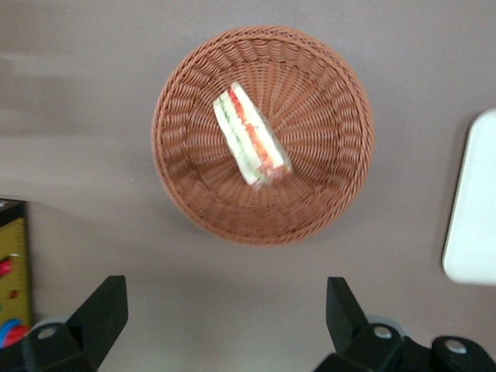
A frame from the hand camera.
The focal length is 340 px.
The estimated width of the basket is 0.291 m.
